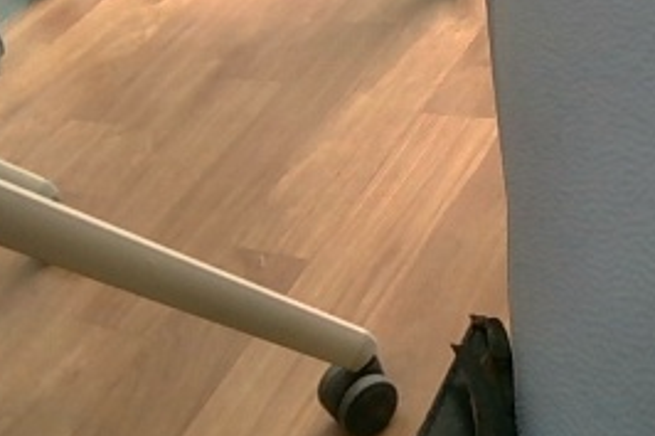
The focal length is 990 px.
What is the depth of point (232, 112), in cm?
121.9
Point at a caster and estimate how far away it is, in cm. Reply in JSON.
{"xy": [355, 395], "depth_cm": 73.2}
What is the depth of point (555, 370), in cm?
7.6
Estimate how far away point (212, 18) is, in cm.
147.1
